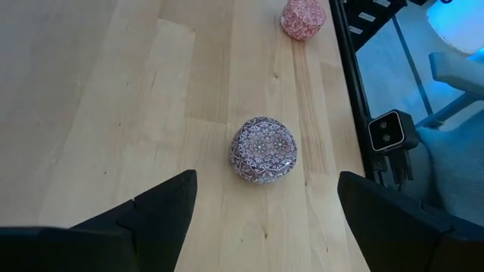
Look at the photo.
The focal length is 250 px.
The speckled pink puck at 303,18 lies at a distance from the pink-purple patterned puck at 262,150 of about 22.6cm.
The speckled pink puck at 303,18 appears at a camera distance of 34.6cm.
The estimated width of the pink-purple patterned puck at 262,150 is 6.7cm.
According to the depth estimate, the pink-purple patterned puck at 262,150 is 23.1cm from the camera.
